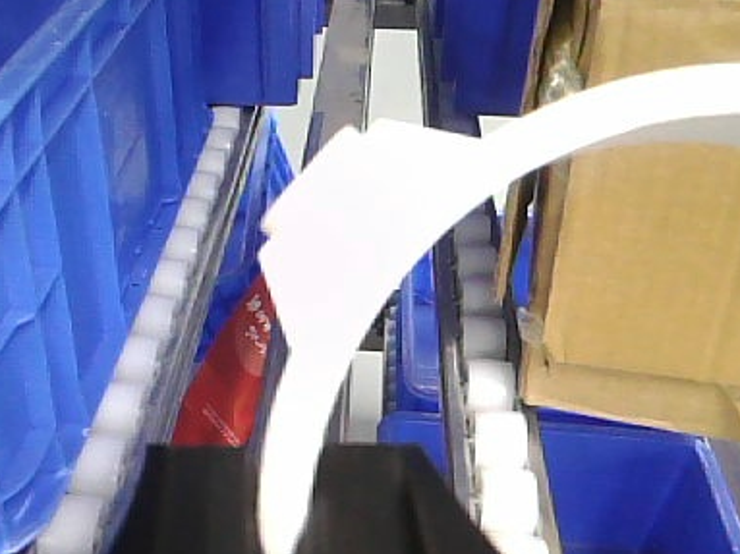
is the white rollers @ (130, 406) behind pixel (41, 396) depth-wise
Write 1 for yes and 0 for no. 1
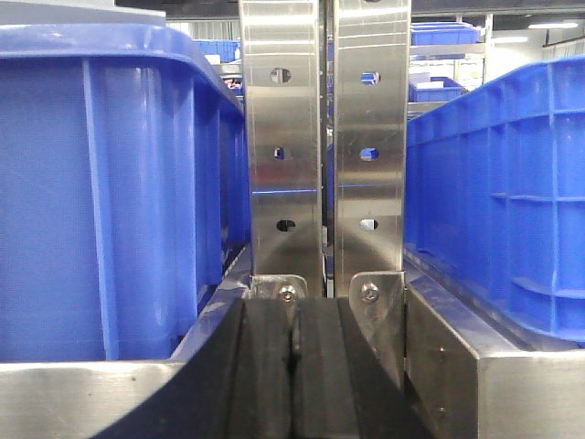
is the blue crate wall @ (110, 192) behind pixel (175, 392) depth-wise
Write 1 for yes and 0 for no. 1
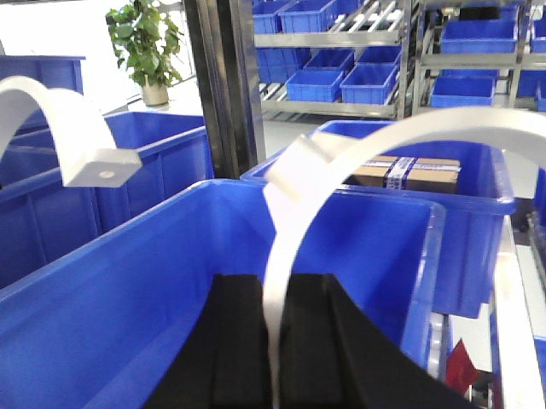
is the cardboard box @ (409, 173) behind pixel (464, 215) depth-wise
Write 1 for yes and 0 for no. 1
